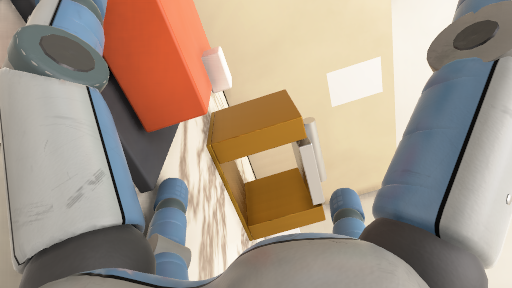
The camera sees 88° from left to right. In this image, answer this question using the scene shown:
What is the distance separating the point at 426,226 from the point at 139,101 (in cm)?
15.6

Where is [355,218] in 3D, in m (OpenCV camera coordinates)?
(0.061, 0.046, 0.163)

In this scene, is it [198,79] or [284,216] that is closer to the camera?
[198,79]

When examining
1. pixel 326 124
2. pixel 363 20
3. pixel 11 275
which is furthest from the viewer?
pixel 326 124

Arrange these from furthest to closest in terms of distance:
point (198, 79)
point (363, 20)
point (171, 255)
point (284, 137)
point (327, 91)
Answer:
1. point (327, 91)
2. point (363, 20)
3. point (284, 137)
4. point (198, 79)
5. point (171, 255)

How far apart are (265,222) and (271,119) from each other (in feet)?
0.580

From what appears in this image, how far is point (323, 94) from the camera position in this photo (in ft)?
2.612

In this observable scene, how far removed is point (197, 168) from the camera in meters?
0.295

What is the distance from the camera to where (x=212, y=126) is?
410 millimetres

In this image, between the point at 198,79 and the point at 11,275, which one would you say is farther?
the point at 198,79

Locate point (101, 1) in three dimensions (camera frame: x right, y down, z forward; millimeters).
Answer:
(-58, -53, 100)

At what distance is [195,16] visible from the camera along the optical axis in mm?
240

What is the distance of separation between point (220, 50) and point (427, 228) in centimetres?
19.9

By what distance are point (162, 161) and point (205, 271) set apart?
108 millimetres

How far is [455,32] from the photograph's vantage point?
67mm

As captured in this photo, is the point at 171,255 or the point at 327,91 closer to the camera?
the point at 171,255

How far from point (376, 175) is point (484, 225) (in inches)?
39.63

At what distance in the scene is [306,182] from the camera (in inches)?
16.61

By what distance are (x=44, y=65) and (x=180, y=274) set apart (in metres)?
0.099

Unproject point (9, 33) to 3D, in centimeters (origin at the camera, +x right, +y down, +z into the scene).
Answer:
(-10.0, -4.5, 10.8)

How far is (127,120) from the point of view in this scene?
16.0 centimetres

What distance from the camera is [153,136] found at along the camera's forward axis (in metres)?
0.189

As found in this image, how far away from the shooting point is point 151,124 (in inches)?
6.59
